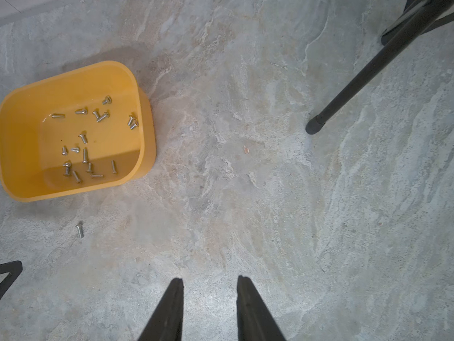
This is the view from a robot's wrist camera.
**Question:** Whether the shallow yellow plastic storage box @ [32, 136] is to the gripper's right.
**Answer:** No.

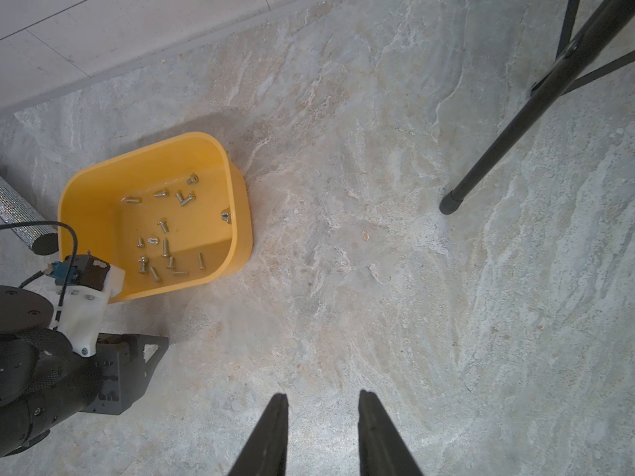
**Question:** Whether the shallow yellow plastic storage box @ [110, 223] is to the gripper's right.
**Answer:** No.

